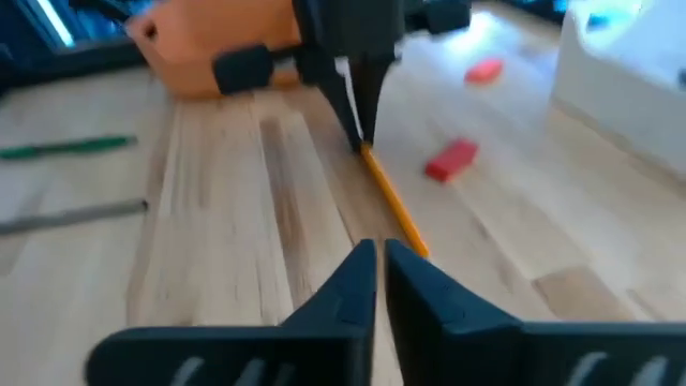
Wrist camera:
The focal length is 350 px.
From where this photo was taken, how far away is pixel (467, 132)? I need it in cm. approximately 31.0 cm
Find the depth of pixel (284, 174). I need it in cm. approximately 28.8 cm
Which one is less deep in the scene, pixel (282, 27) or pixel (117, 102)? pixel (117, 102)
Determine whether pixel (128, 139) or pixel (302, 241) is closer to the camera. pixel (302, 241)
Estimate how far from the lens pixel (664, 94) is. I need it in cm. approximately 23.5 cm
